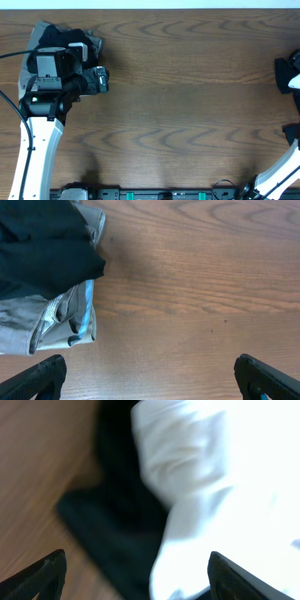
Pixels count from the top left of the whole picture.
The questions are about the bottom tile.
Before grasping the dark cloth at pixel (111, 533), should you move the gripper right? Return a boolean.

False

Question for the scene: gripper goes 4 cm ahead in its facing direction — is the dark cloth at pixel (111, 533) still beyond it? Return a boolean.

True

